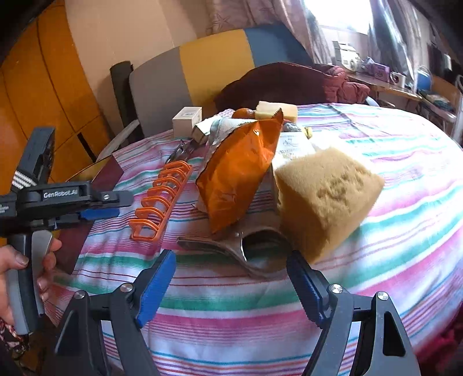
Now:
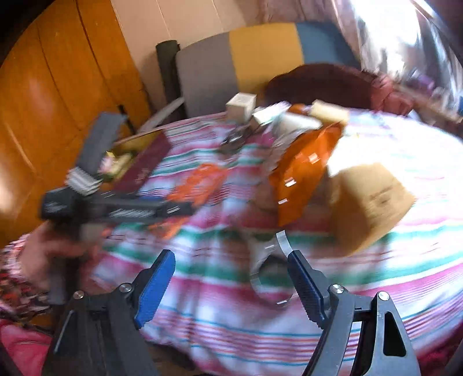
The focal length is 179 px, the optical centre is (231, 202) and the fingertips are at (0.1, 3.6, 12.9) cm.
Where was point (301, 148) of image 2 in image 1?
[232, 146]
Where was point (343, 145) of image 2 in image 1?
[292, 141]
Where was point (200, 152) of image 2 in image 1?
[148, 174]
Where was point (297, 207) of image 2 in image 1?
[234, 213]
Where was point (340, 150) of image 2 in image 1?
[289, 146]
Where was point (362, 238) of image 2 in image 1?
[319, 242]
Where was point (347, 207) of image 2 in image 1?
[294, 208]
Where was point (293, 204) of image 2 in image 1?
[228, 209]
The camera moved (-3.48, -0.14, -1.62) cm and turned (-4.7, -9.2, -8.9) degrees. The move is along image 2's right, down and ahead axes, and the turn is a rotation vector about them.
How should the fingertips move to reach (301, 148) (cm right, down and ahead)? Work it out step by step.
Same point in image 1: (232, 146)
Lens distortion: too large to triangulate
Depth ~ 15.4 cm
Right of the camera ~ 6.7 cm
Down from the camera ~ -5.1 cm
From the fingertips = (right, down, depth) - fingertips = (6.7, -5.1, 15.4) - (0.1, 3.6, 12.9) = (6.6, -8.7, 2.5) cm
Would the fingertips close on that exact spot? no
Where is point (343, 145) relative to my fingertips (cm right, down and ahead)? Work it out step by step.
Same point in image 1: (292, 141)
Lens distortion: too large to triangulate
Depth ~ 19.1 cm
Right of the camera ~ 14.7 cm
Down from the camera ~ -7.5 cm
From the fingertips = (right, down, depth) - fingertips = (14.7, -7.5, 19.1) - (0.1, 3.6, 12.9) = (14.6, -11.1, 6.2) cm
Would the fingertips close on that exact spot? no
